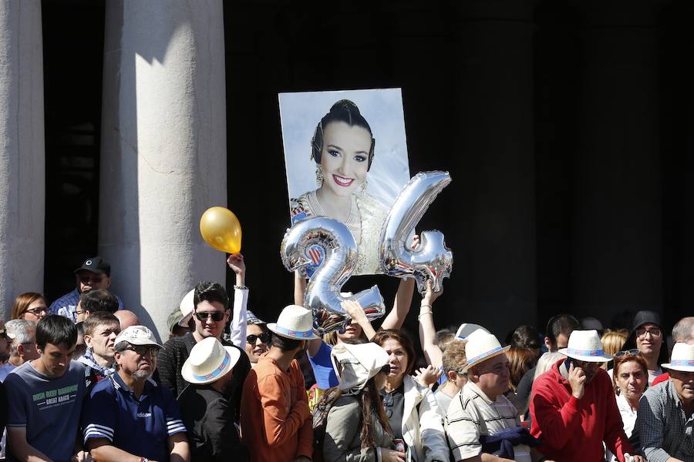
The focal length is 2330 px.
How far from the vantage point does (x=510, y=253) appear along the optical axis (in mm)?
41562

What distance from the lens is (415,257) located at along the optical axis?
20312 mm

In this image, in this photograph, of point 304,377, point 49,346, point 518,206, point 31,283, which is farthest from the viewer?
point 518,206

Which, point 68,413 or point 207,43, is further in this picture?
point 207,43

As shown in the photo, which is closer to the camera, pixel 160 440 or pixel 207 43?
pixel 160 440

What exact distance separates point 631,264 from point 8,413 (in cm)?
2926

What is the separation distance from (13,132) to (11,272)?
1409 mm

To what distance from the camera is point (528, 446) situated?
54.8ft

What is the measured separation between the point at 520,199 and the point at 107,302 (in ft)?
73.4

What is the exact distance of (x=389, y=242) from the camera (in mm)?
20219

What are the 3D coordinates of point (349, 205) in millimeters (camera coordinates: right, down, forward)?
(28, -269, 24281)

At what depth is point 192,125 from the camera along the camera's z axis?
80.3 ft

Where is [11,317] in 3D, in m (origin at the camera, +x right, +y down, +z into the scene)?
(-3.24, 0.84, 22.44)

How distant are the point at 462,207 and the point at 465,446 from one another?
2759 cm

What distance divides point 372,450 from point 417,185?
5171 mm

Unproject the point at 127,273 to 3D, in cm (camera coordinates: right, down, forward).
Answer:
(-231, 45, 2448)

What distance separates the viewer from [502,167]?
136ft

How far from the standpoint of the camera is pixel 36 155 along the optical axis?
78.1 feet

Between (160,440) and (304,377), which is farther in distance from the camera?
(304,377)

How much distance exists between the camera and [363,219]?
2464 cm

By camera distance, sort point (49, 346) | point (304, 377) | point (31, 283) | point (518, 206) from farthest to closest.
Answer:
point (518, 206) > point (31, 283) > point (304, 377) > point (49, 346)

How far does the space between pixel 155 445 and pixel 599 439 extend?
3981 millimetres

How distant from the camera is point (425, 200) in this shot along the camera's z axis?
67.9ft
